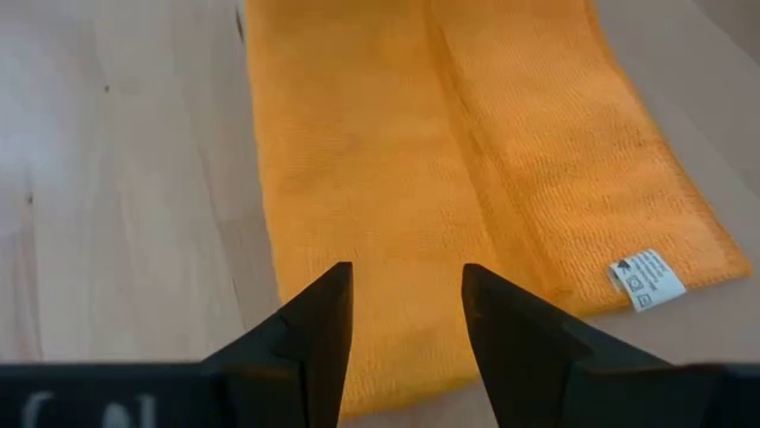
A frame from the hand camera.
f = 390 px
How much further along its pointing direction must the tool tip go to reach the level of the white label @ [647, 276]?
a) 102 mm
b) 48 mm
b
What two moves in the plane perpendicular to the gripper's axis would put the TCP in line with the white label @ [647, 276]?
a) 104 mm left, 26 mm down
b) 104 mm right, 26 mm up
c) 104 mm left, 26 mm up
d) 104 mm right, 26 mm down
d
